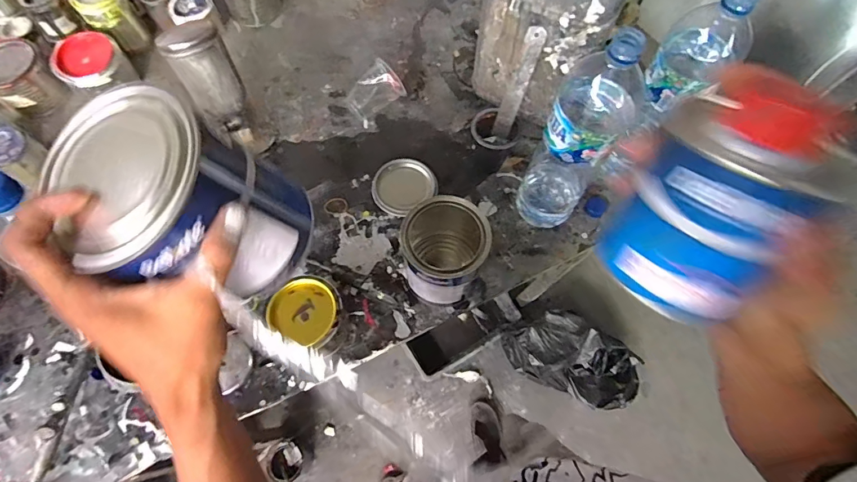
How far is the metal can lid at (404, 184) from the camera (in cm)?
69.7
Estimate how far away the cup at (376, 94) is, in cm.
72.7
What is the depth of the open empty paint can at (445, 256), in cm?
58.2
